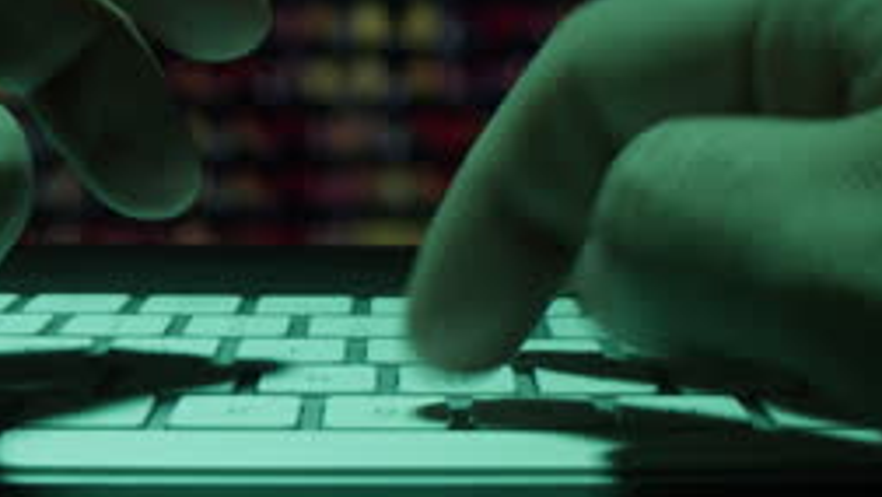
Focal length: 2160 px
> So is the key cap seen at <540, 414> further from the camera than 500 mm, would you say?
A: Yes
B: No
B
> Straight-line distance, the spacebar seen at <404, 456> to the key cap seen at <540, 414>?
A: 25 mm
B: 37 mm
A
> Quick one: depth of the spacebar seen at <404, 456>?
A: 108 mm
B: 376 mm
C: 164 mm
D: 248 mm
D
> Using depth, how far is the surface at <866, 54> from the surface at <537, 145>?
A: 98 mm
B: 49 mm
B
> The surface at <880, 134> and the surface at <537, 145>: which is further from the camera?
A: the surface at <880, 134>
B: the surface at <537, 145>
B
